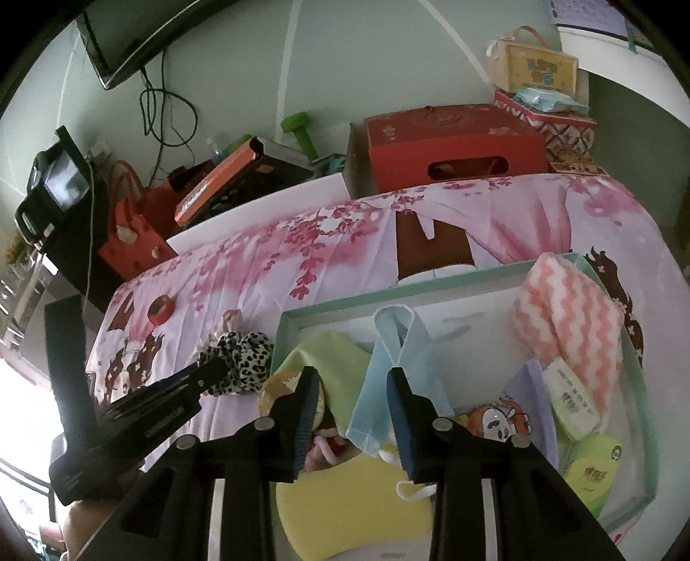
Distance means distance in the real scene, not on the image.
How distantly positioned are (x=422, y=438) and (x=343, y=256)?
0.251 meters

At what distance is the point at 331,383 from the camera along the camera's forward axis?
0.183 meters

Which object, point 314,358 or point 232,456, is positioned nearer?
point 232,456

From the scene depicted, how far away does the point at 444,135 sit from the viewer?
0.353 m

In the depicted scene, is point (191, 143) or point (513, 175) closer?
point (513, 175)

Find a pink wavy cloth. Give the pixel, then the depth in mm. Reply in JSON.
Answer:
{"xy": [569, 311], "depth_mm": 123}

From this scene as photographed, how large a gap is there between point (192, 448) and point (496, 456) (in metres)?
0.094

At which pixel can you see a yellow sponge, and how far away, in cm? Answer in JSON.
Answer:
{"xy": [345, 496], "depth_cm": 13.2}

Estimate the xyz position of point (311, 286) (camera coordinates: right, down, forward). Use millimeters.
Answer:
(-42, -20, 291)

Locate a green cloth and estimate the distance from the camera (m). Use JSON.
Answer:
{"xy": [332, 358], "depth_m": 0.197}

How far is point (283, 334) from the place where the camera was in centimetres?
23.3

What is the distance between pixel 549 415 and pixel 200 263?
1.613 feet

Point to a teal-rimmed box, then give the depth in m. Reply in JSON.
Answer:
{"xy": [388, 294], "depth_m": 0.222}

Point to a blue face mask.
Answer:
(388, 367)

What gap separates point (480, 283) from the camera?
208 mm

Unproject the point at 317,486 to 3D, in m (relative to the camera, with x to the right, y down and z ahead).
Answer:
(-0.020, 0.116, 0.140)

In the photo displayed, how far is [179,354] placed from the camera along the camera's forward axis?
29.1 centimetres

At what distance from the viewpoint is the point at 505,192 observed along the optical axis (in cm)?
28.3

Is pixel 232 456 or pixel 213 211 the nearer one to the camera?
pixel 232 456

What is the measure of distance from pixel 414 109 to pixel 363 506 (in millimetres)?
689

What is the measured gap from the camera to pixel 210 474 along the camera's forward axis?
0.061m

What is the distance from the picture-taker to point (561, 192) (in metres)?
0.251
